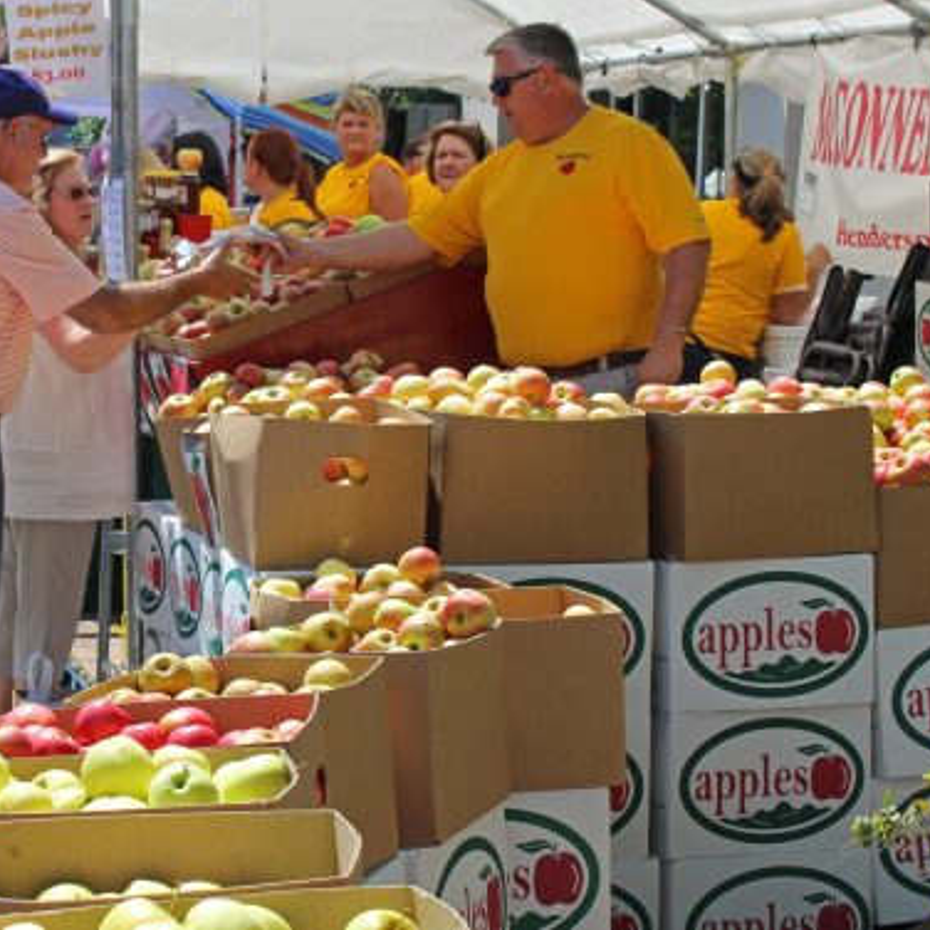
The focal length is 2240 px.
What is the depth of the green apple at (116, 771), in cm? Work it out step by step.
Edges: (80, 768), (153, 768)
Real span ≈ 11.8 cm
Span in pixels = 153 - 80 = 73 px
Depth = focal length * real span / span in pixels = 2240 * 11.8 / 73 = 362.1 cm
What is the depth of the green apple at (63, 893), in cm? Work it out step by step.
Edges: (38, 895), (95, 893)
Real span ≈ 8.0 cm
Span in pixels = sqrt((95 - 38)^2 + (895 - 893)^2) = 57 px
Depth = focal length * real span / span in pixels = 2240 * 8.0 / 57 = 314.4 cm
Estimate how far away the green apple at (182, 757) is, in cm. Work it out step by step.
Edges: (152, 757), (209, 760)
Real span ≈ 9.3 cm
Span in pixels = sqrt((209 - 152)^2 + (760 - 757)^2) = 57 px
Depth = focal length * real span / span in pixels = 2240 * 9.3 / 57 = 365.5 cm
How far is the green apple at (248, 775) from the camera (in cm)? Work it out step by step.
Edges: (214, 787), (293, 771)
Real span ≈ 12.8 cm
Span in pixels = sqrt((293 - 214)^2 + (787 - 771)^2) = 81 px
Depth = focal length * real span / span in pixels = 2240 * 12.8 / 81 = 354.0 cm
